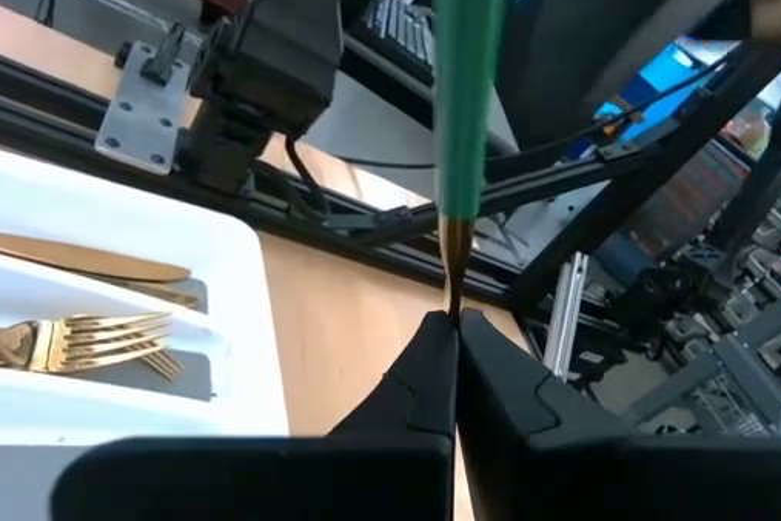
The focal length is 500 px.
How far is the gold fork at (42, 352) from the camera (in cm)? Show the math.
True size ≈ 2.4 cm
Endpoints: (41, 321), (43, 372)
Size in pixels = √((43 - 41)² + (372 - 321)²) = 51 px
Distance from the camera = focal length × true size / size in pixels = 500 × 2.4 / 51 = 23.5 cm
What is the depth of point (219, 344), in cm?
28.5
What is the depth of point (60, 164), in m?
0.337
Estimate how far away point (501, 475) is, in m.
0.070
